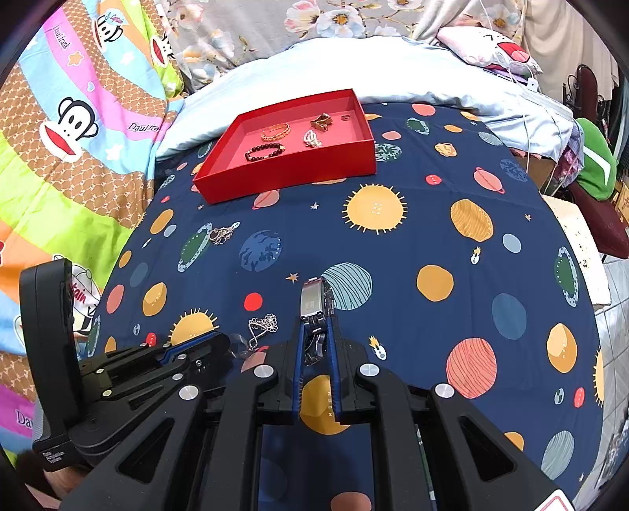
The estimated depth of the point at <466, 81> from the camera is 40 cm.
The watch near <314, 303> has a depth from the camera of 12 cm.
Ranking the point at <323, 403> and the point at <311, 202> by depth, the farther comes out as the point at <311, 202>.
The point at <248, 272> is at a depth of 24 cm.
The camera is separated from the point at <407, 267> by 21 cm.
Measured point to point, the watch near <314, 303> and the point at <248, 272> are 14 cm apart.
Comparing the point at <418, 291> and the point at <403, 388>, the more distant object is the point at <418, 291>.
